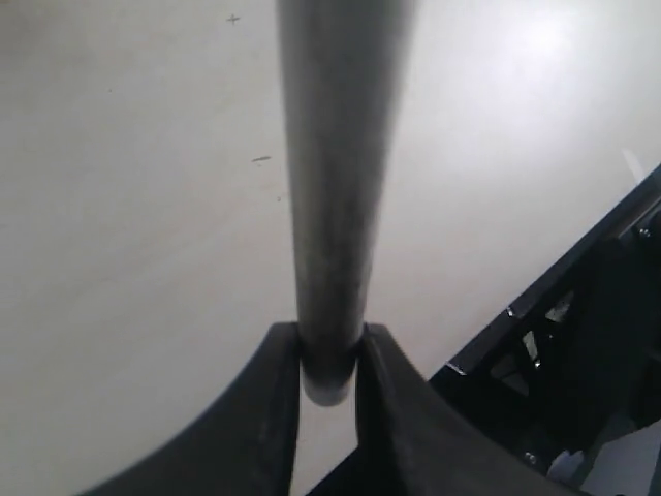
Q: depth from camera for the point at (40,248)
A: 302 millimetres
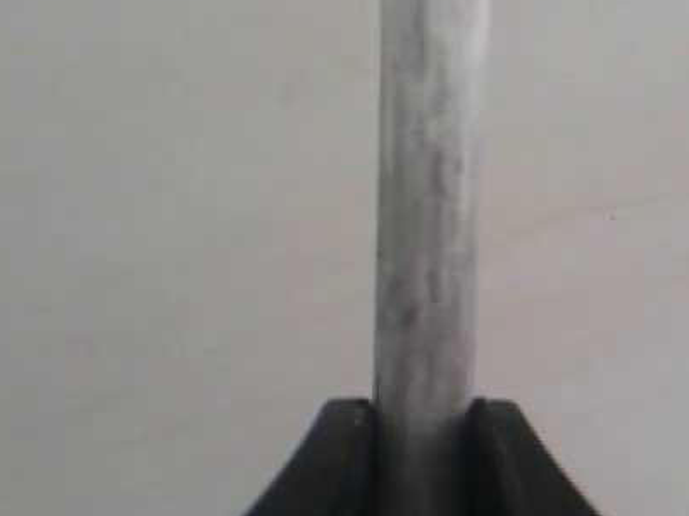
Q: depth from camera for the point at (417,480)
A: 107 millimetres
